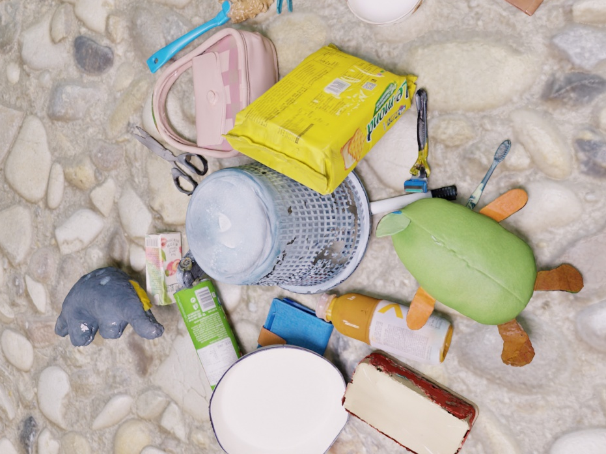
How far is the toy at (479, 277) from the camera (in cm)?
76.0
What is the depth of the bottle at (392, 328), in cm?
83.9
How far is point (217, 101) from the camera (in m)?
0.91
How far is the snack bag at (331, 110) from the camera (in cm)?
78.6
